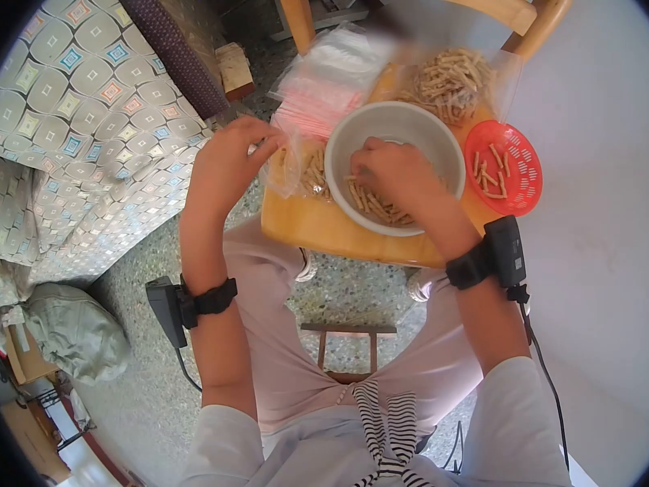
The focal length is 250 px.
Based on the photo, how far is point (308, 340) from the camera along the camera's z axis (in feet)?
2.733

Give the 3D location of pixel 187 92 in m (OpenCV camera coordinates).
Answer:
(-0.238, -0.254, 0.319)

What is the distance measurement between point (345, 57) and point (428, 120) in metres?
0.201

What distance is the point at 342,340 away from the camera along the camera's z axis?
0.810 metres

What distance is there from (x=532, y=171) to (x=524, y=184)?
0.030 metres

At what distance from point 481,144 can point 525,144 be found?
93mm

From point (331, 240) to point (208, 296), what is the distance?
0.684ft

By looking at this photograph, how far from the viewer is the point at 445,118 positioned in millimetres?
338

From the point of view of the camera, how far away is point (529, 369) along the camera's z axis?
169 mm

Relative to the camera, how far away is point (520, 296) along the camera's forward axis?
0.644 ft

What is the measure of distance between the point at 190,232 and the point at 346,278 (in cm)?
64.2

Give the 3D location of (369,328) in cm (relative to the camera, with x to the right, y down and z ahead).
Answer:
(14.5, 27.9, 77.4)

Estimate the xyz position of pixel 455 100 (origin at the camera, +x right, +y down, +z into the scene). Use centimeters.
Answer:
(20.2, -22.7, 30.6)

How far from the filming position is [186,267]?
228 mm

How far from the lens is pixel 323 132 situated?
1.173 feet

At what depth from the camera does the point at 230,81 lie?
380 mm

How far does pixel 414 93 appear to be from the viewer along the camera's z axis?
1.124ft
